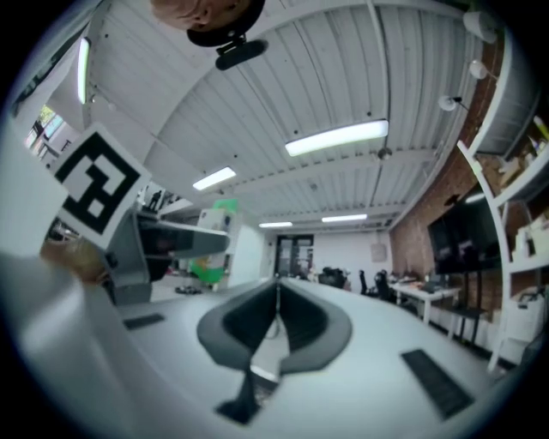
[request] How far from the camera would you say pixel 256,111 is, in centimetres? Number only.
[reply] 139.2
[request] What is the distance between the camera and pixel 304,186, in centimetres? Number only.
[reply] 286.4
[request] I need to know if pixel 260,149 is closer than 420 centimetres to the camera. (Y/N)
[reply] Y
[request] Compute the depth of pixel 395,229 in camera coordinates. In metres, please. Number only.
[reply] 3.436
